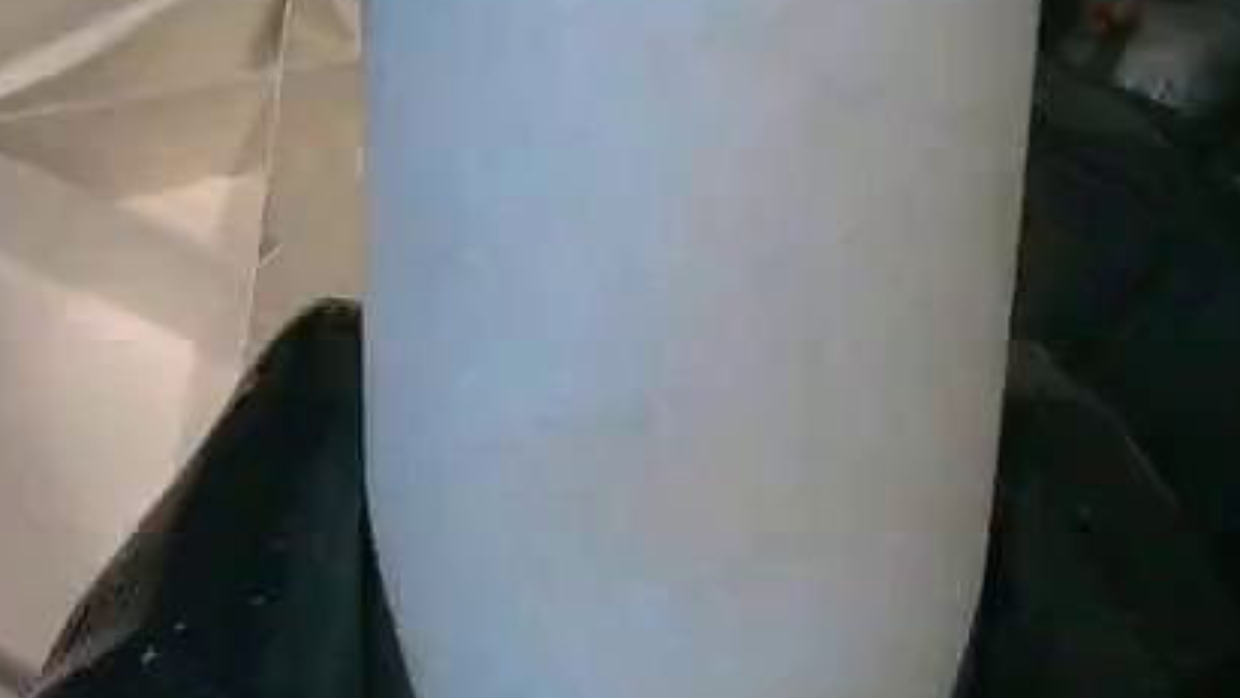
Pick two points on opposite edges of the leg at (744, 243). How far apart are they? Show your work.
Actual span ≈ 4.0 cm
Edges: (368, 243), (1015, 243)
Span in pixels = 1015 - 368 = 647 px
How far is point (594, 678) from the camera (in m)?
0.071
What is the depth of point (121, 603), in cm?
6.4
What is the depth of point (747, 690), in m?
0.071
